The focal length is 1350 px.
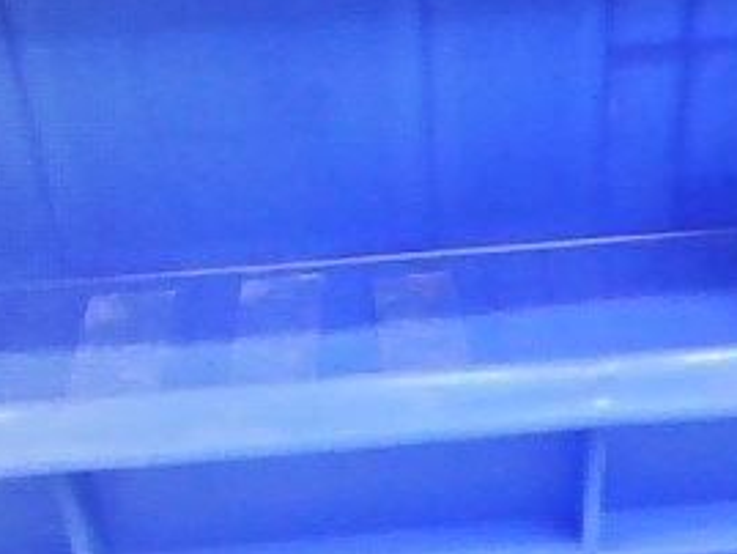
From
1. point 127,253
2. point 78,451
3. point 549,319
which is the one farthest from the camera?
point 127,253

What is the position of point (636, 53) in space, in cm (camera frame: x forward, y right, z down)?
(47.7, 9.5, -7.9)

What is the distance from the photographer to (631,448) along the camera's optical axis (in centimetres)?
17.7

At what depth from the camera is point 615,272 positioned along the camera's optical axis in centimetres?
49.8

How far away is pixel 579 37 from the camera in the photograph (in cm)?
47.3

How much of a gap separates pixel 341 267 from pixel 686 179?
0.441 ft

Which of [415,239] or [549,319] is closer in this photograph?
[549,319]

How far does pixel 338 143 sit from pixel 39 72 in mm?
104

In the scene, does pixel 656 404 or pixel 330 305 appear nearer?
pixel 656 404

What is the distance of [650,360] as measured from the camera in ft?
0.577

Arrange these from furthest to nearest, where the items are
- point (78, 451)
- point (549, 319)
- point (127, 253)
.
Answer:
point (127, 253) → point (549, 319) → point (78, 451)

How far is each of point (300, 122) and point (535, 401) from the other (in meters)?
0.324

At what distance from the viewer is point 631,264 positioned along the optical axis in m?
0.503

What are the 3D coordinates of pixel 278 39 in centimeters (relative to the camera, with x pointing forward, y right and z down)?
(46.9, -3.0, -8.0)

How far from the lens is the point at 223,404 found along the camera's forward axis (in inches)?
6.85

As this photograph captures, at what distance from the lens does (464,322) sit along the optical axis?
479mm

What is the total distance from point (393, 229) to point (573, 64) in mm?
91

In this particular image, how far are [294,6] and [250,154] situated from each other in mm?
57

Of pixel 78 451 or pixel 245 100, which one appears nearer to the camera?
pixel 78 451

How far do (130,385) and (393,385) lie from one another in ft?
0.978

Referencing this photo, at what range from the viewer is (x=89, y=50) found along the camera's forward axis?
46.7 centimetres

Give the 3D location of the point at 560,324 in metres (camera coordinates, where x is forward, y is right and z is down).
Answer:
(0.474, 0.068, 0.017)

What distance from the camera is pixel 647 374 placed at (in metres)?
0.174
